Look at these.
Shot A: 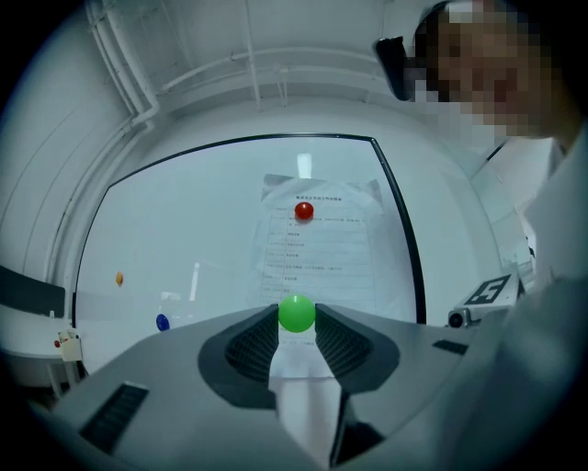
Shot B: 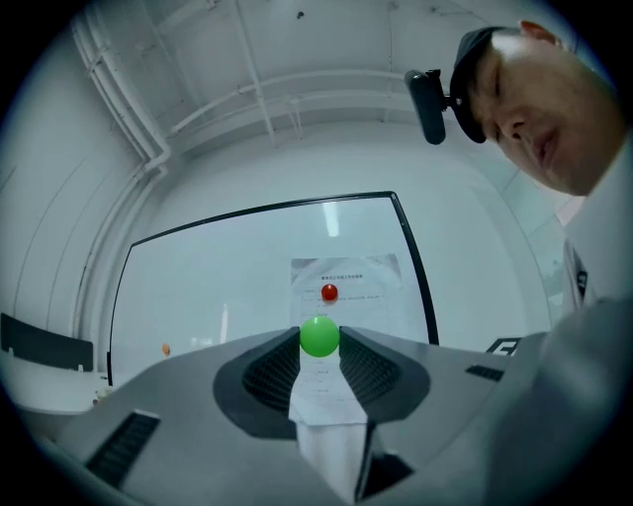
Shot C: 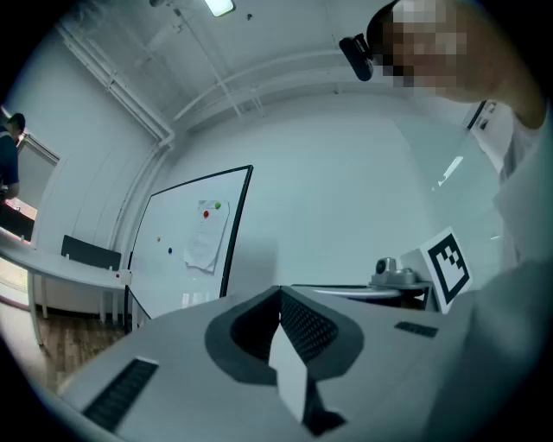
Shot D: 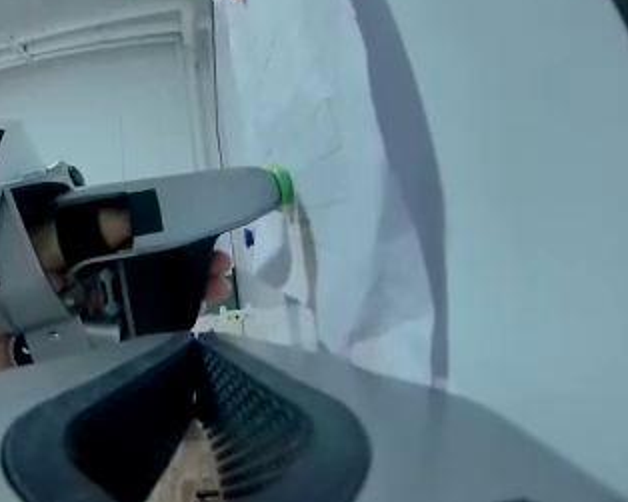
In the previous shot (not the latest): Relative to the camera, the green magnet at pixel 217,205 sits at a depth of 54.6 centimetres.
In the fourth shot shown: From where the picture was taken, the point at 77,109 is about 152.2 centimetres away.
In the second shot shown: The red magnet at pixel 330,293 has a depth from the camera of 25.7 centimetres.
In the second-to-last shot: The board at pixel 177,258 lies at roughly 53.0 centimetres from the camera.
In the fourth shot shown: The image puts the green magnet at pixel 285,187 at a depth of 15.2 centimetres.
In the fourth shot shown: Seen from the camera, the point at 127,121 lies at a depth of 167.5 centimetres.
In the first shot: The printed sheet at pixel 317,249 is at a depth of 19.4 centimetres.
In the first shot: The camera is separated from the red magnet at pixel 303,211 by 20.9 centimetres.
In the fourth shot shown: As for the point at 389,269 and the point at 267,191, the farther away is the point at 267,191.
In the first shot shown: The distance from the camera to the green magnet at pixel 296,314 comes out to 10.2 centimetres.
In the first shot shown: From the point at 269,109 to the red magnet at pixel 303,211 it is 157.8 centimetres.
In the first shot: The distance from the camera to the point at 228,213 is 22.6 centimetres.
